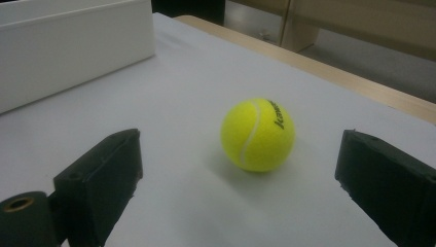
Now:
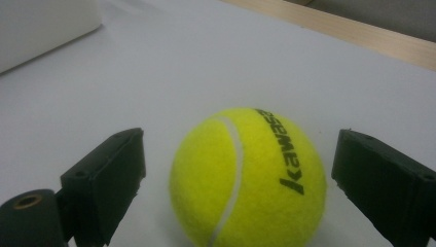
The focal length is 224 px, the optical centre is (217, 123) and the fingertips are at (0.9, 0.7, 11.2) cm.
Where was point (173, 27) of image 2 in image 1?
[204, 59]
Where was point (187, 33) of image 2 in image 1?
[214, 64]
